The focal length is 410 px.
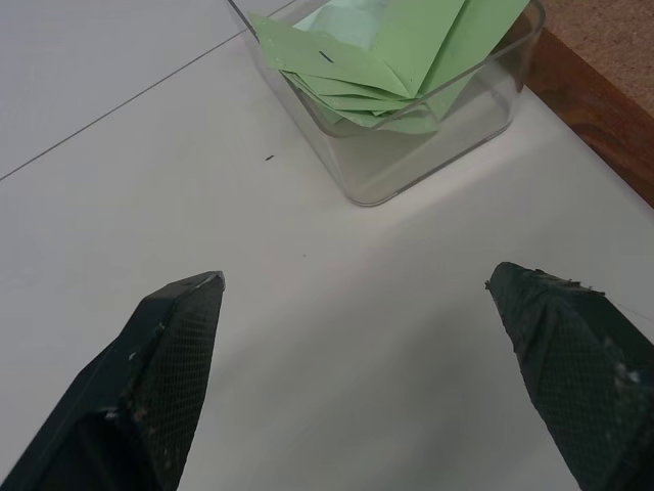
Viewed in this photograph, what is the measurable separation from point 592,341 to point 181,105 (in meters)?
0.26

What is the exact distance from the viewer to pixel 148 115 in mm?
257

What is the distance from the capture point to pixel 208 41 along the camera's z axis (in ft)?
0.90

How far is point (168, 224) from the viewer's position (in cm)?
21.8

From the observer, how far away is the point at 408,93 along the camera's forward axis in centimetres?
19.4

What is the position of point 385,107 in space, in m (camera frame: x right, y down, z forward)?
(0.026, -0.064, 0.179)

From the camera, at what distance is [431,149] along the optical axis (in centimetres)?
18.4

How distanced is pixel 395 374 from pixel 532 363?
7.6cm

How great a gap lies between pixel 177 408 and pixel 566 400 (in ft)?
0.23

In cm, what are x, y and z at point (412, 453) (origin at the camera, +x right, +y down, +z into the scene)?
(2.9, 6.9, 13.4)

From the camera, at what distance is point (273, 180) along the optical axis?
216 millimetres

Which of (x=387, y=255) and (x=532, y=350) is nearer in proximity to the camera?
(x=532, y=350)

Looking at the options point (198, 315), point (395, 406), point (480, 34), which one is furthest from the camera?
point (480, 34)

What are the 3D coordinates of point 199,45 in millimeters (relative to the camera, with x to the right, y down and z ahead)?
(-90, -144, 276)

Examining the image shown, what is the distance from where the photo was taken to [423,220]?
191 mm

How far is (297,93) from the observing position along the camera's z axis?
0.579 ft

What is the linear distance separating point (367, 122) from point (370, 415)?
11.5 centimetres

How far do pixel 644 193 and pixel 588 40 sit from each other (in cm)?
7.9

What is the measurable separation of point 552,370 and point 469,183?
0.432 feet

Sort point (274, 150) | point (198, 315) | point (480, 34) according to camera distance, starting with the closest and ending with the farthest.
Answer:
point (198, 315), point (480, 34), point (274, 150)

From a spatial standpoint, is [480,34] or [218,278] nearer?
[218,278]

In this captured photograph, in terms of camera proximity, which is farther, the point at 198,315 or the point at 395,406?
the point at 395,406

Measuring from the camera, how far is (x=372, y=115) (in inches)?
6.89
